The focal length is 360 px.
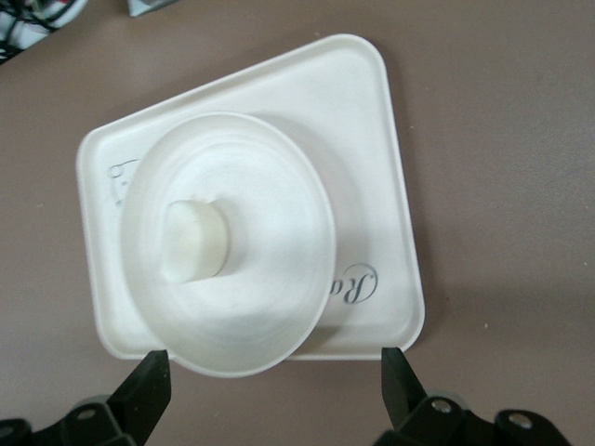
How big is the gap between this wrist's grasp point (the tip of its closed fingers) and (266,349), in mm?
120

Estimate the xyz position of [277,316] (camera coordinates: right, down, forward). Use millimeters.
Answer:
(-17, 71, 279)

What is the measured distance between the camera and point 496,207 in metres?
0.22

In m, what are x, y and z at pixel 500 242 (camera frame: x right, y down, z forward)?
(0.123, 0.011, 0.219)

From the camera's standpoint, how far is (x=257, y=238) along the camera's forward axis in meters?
0.28

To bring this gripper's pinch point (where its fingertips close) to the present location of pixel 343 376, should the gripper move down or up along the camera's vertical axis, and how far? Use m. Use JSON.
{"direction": "down", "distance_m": 0.052}

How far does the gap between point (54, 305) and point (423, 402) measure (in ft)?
1.40

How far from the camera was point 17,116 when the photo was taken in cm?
41.8

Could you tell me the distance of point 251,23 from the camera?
0.29 metres

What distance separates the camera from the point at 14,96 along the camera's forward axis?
1.375 ft

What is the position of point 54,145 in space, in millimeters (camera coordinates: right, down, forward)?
(-269, -87, 391)

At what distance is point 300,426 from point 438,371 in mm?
116

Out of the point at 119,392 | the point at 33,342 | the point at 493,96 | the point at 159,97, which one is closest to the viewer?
the point at 119,392

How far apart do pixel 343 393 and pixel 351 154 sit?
0.17 m

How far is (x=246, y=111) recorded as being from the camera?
0.29m

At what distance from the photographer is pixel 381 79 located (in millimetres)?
237

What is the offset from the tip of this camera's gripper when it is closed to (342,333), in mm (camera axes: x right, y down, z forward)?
(41, 18, 94)

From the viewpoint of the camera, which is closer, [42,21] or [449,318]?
[449,318]

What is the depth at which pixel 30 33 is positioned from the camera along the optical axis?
1.293ft

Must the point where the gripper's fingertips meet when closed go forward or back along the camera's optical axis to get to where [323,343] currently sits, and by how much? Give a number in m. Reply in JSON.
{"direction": "forward", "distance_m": 0.100}

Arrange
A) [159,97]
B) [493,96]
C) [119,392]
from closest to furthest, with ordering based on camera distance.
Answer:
1. [119,392]
2. [493,96]
3. [159,97]

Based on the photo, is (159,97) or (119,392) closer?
(119,392)

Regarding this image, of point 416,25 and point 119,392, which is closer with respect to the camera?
point 119,392

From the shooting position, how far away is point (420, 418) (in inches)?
3.90

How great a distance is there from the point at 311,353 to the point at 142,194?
207 mm

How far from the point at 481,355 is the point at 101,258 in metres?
0.35

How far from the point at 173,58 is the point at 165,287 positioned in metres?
0.21
